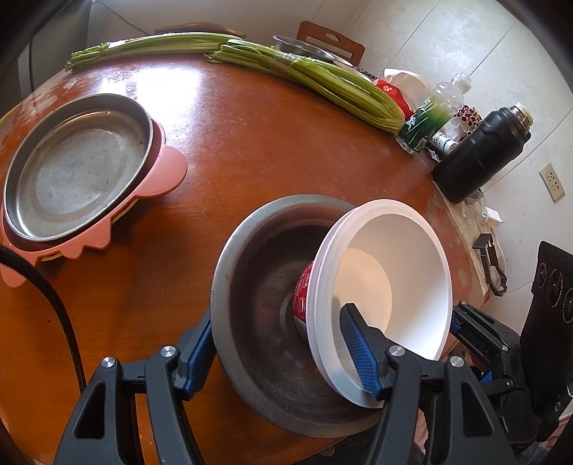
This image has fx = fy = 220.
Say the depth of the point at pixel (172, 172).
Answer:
About 12.1 centimeters
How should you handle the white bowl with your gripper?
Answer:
Grip the rim gently and keep it steady.
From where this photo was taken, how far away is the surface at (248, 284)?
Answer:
About 12.2 centimeters
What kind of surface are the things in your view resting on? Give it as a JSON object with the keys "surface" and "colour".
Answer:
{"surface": "shiny table", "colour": "reddish brown"}
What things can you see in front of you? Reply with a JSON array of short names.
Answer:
["white bowl", "large metal bowl", "metal bowl in a pink holder", "long green stalks", "clear bottle with green on it", "black bottle", "wall outlet"]
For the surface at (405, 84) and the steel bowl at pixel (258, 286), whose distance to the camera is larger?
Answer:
The surface at (405, 84)
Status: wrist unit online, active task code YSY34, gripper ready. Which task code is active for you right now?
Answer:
The active task code is YSY34.
